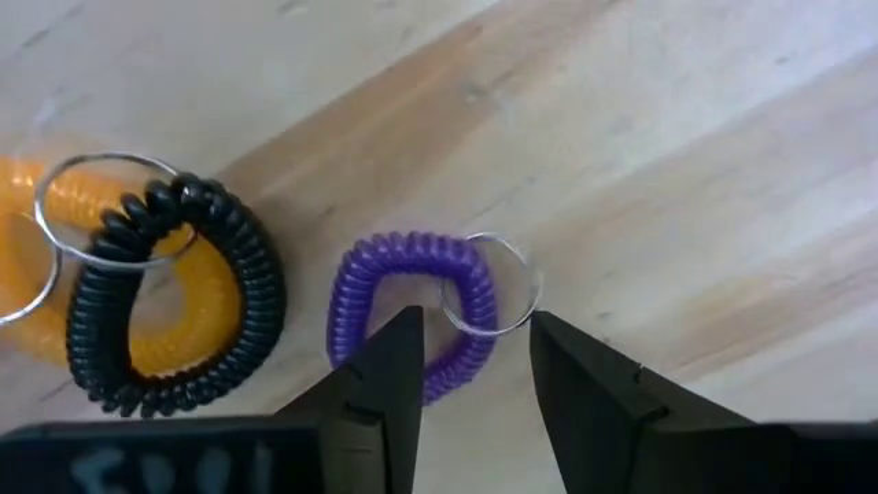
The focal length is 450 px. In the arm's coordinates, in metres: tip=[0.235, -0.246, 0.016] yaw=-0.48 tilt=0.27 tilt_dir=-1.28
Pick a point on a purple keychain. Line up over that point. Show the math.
Purple keychain: pixel (475, 298)
Spot straight below the gripper: (483, 328)
Gap right in the image ≈ -0.002 m
Gap up in the image ≈ 0.011 m
Image right, in the arm's axes = (cos(yaw), sin(yaw)) = (cos(-0.48), sin(-0.48)) = (0.887, -0.462)
Image up, in the arm's axes = (-sin(yaw), cos(yaw)) = (0.462, 0.887)
Move = gap right · image right + gap up · image up = -0.002 · (0.887, -0.462) + 0.011 · (0.462, 0.887) = (0.003, 0.011) m
New position = tip + move = (0.235, -0.246) + (0.003, 0.011) = (0.238, -0.235) m
Length of the move = √(0.003² + 0.011²) = 0.011 m
Lined up before the move (within 0.02 m)? 0.011 < 0.02, so yes
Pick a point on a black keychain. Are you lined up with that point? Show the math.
Black keychain: pixel (173, 297)
Spot straight below the gripper: (483, 328)
Gap right in the image ≈ -0.070 m
Gap up in the image ≈ 0.014 m
Image right, in the arm's axes = (cos(yaw), sin(yaw)) = (cos(-0.48), sin(-0.48)) = (0.887, -0.462)
Image up, in the arm's axes = (-sin(yaw), cos(yaw)) = (0.462, 0.887)
Move = gap right · image right + gap up · image up = -0.070 · (0.887, -0.462) + 0.014 · (0.462, 0.887) = (-0.056, 0.045) m
New position = tip + move = (0.235, -0.246) + (-0.056, 0.045) = (0.179, -0.201) m
Length of the move = √((-0.056)² + 0.045²) = 0.072 m
Lined up (within 0.02 m)? 0.072 ≥ 0.02, so no
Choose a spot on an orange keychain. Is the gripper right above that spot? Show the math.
Orange keychain: pixel (28, 279)
Spot straight below the gripper: (483, 328)
Gap right in the image ≈ -0.097 m
Gap up in the image ≈ 0.022 m
Image right, in the arm's axes = (cos(yaw), sin(yaw)) = (cos(-0.48), sin(-0.48)) = (0.887, -0.462)
Image up, in the arm's axes = (-sin(yaw), cos(yaw)) = (0.462, 0.887)
Move = gap right · image right + gap up · image up = -0.097 · (0.887, -0.462) + 0.022 · (0.462, 0.887) = (-0.076, 0.064) m
New position = tip + move = (0.235, -0.246) + (-0.076, 0.064) = (0.159, -0.182) m
Length of the move = √((-0.076)² + 0.064²) = 0.099 m
Lined up (within 0.02 m)? 0.099 ≥ 0.02, so no
